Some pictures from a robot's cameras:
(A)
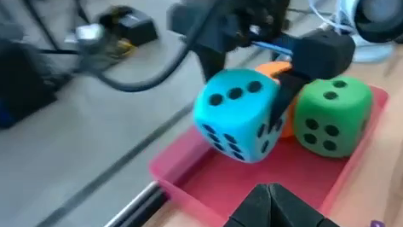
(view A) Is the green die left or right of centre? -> Right.
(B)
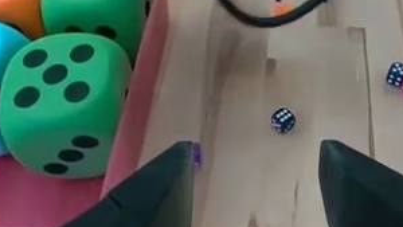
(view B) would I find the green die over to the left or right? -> Left.
